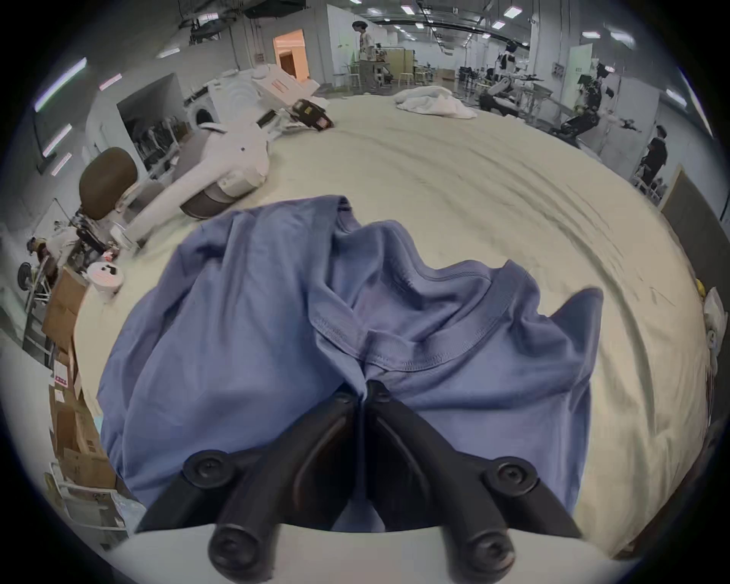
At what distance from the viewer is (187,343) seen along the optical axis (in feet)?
0.376

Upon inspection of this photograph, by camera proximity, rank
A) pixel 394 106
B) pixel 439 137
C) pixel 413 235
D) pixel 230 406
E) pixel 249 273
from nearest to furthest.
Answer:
pixel 230 406 → pixel 249 273 → pixel 413 235 → pixel 439 137 → pixel 394 106

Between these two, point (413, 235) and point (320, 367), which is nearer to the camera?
point (320, 367)

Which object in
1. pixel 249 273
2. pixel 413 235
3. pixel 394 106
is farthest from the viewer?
pixel 394 106

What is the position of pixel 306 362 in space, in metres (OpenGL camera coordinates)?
(-0.033, -0.039, -0.114)

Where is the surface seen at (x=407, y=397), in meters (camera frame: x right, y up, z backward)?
(0.022, -0.056, -0.104)

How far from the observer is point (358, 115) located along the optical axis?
0.419 meters

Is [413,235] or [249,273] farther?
[413,235]

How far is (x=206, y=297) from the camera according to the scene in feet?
0.429

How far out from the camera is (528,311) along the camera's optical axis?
0.120 meters

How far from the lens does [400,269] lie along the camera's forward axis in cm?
13.1

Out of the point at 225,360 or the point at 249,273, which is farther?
the point at 249,273

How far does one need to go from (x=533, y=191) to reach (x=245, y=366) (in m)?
0.367

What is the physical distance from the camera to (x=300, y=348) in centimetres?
11.8

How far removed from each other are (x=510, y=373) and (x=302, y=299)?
0.136m

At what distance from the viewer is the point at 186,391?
0.097m

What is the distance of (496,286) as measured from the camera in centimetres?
12.8

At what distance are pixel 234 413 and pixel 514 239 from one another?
0.839 ft

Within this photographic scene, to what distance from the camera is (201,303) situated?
0.129 meters

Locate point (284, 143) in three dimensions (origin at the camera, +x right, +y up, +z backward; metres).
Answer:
(-0.157, 0.291, -0.336)

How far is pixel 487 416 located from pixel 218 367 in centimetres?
16.3

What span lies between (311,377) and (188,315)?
10.7 cm

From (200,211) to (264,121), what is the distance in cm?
31.0
